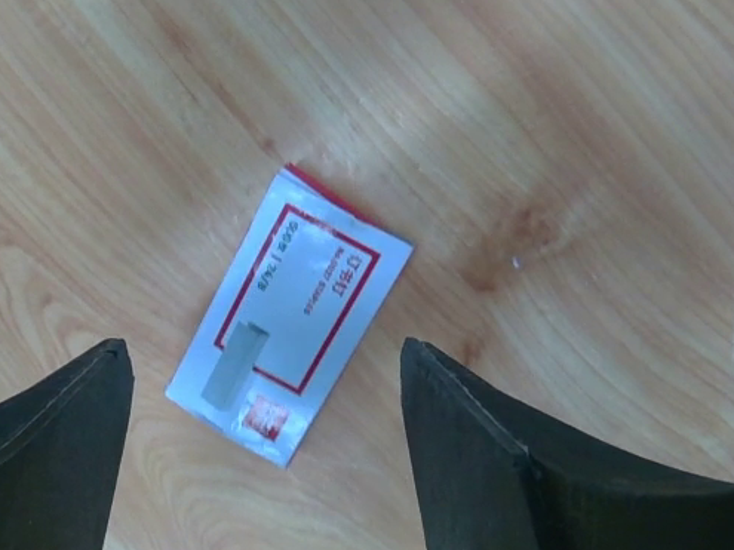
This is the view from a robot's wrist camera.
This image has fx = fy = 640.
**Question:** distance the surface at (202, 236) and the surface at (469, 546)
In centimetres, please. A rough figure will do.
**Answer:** 11 centimetres

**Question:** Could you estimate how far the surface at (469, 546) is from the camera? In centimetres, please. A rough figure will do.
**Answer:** 10 centimetres

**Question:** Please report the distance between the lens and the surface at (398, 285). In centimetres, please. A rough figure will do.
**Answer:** 17 centimetres

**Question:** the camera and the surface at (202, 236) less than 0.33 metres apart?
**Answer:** yes

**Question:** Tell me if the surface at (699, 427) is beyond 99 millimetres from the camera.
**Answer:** yes

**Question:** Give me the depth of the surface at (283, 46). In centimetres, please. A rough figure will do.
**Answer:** 16 centimetres

